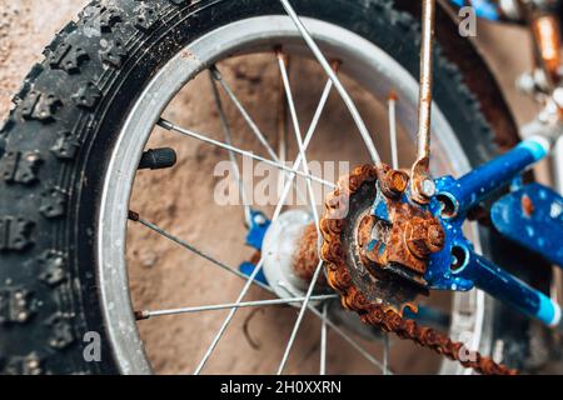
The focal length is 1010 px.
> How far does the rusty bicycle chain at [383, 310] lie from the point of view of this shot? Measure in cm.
Depth: 47.7 cm.
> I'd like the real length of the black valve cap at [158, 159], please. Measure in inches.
Around 0.7 in, longest side.
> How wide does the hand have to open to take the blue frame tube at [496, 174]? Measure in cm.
Roughly 1.5 cm.
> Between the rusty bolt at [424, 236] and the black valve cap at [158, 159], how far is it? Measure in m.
It's about 0.129 m.
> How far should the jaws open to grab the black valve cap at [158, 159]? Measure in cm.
That'd be about 1.0 cm.
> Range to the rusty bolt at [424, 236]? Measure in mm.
About 467 mm.
